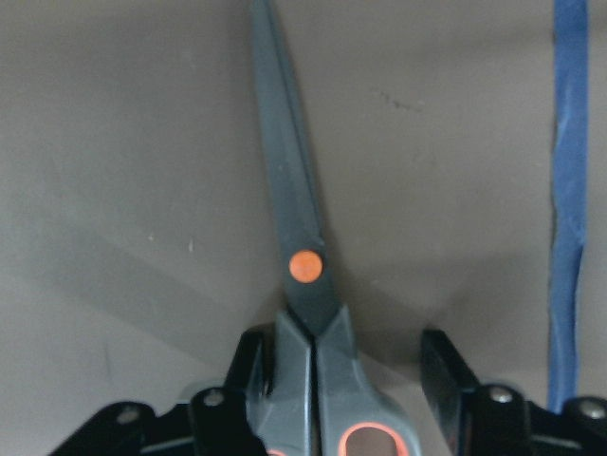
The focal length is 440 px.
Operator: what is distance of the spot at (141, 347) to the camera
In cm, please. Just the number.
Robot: 15.7
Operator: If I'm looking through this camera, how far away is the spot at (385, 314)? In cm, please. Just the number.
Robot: 15.3
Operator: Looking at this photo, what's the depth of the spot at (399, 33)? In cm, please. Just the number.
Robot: 13.2
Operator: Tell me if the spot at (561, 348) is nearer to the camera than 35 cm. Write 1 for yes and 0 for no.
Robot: 1
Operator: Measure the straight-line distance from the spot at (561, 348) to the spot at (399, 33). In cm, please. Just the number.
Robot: 12.0
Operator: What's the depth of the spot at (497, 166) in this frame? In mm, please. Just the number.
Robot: 141
